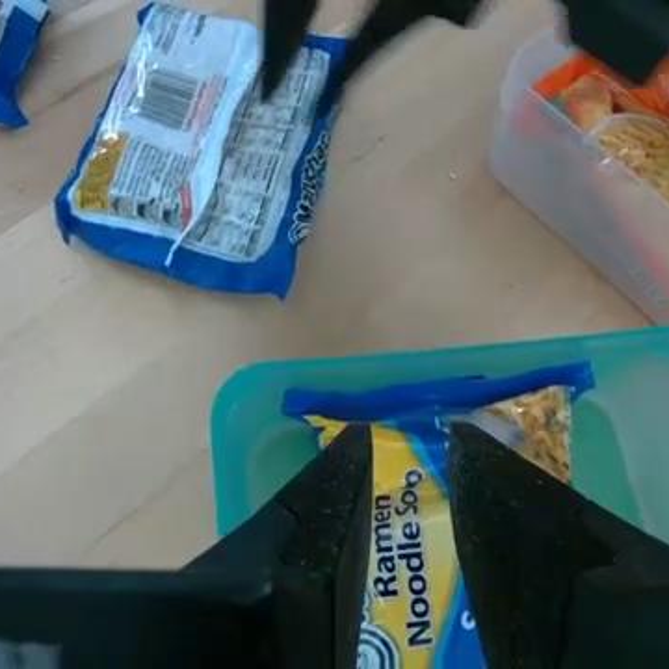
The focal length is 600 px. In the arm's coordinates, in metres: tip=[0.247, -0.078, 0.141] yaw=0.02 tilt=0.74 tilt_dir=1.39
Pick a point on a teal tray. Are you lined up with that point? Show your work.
Teal tray: pixel (253, 428)
Spot straight below the gripper: (315, 516)
Offset right in the picture ≈ -0.026 m
Offset up in the picture ≈ 0.034 m
Picture right, in the arm's axes = (cos(yaw), sin(yaw)) = (cos(0.02), sin(0.02)) = (1.000, 0.020)
Picture up, in the arm's axes = (-sin(yaw), cos(yaw)) = (-0.020, 1.000)
Move = offset right * picture right + offset up * picture up = -0.026 * (1.000, 0.020) + 0.034 * (-0.020, 1.000) = (-0.027, 0.033) m
Goal = tip + move = (0.247, -0.078) + (-0.027, 0.033) = (0.220, -0.045) m
Length of the move = sqrt((-0.027)^2 + 0.033^2) = 0.043 m
Lined up (within 0.02 m)? 0.043 >= 0.02, so no
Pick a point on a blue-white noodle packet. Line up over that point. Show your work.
Blue-white noodle packet: pixel (532, 419)
Spot straight below the gripper: (315, 516)
Offset right in the picture ≈ 0.073 m
Offset up in the picture ≈ 0.031 m
Picture right, in the arm's axes = (cos(yaw), sin(yaw)) = (cos(0.02), sin(0.02)) = (1.000, 0.020)
Picture up, in the arm's axes = (-sin(yaw), cos(yaw)) = (-0.020, 1.000)
Move = offset right * picture right + offset up * picture up = 0.073 * (1.000, 0.020) + 0.031 * (-0.020, 1.000) = (0.072, 0.032) m
Goal = tip + move = (0.247, -0.078) + (0.072, 0.032) = (0.319, -0.046) m
Length of the move = sqrt(0.072^2 + 0.032^2) = 0.079 m
Lined up to begin with (within 0.02 m)? 0.079 >= 0.02, so no
